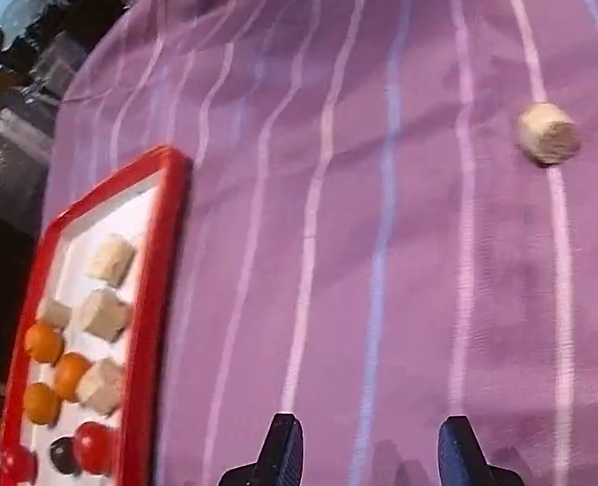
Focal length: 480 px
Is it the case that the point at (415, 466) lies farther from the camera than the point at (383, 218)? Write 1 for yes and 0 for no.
0
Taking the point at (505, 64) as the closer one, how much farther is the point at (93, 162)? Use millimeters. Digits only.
245
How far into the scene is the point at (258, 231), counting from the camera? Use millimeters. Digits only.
285
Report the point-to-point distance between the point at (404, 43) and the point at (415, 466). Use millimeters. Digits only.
250
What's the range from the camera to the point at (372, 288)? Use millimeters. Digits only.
219
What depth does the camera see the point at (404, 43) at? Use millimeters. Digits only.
290
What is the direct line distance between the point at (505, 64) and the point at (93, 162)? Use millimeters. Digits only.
410
